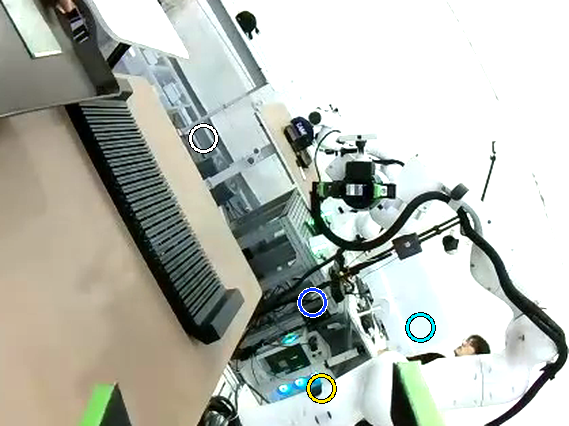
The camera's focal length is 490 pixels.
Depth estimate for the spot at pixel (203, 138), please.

~423 centimetres

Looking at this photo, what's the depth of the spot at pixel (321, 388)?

~99 centimetres

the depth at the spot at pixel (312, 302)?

~271 centimetres

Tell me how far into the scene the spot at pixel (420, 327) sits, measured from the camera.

~279 centimetres

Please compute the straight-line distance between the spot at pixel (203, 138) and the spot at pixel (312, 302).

~210 centimetres

